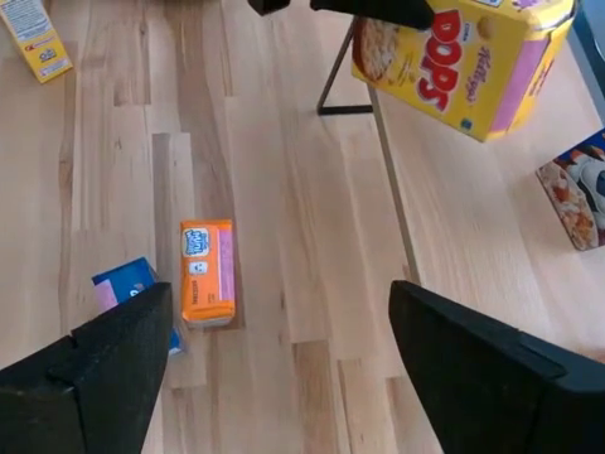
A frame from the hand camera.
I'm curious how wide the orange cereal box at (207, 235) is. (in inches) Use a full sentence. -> The span of the orange cereal box at (207, 235) from edge to edge is 1.5 in.
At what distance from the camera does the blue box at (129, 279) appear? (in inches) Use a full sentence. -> The blue box at (129, 279) is at a depth of 11.8 in.
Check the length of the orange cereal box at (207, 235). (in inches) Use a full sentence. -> The longest measurement of the orange cereal box at (207, 235) is around 3.1 in.
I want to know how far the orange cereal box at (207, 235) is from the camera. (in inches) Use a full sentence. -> The range from the camera to the orange cereal box at (207, 235) is 12.4 in.
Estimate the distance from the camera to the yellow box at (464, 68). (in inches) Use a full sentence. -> The z-distance from the camera to the yellow box at (464, 68) is 9.4 in.
